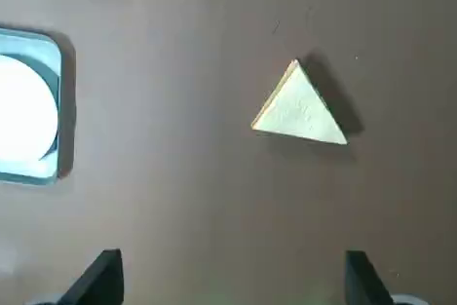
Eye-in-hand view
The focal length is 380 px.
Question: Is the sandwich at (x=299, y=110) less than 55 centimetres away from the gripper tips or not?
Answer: Yes.

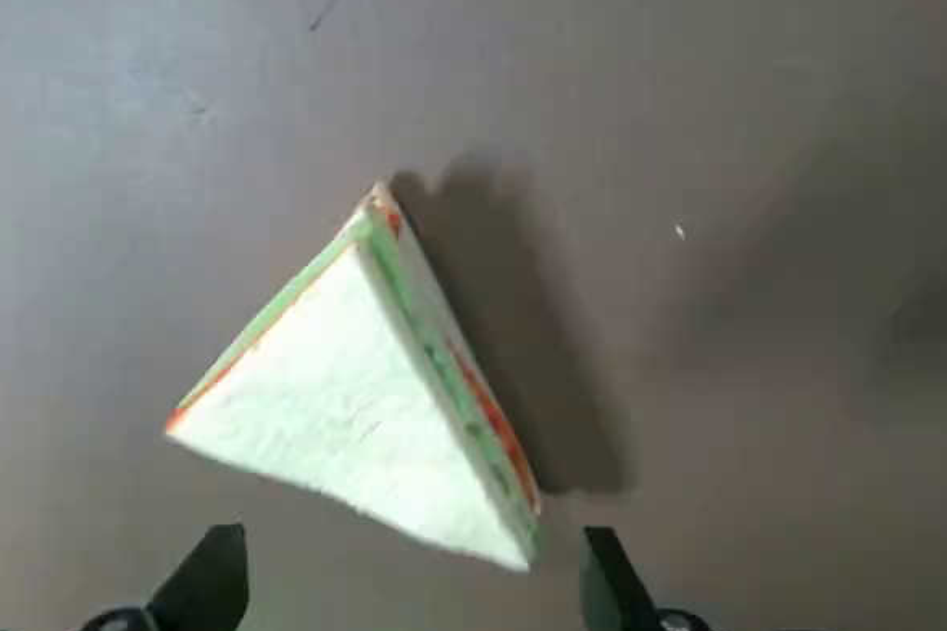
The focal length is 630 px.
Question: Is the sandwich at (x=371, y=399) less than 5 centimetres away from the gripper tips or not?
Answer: No.

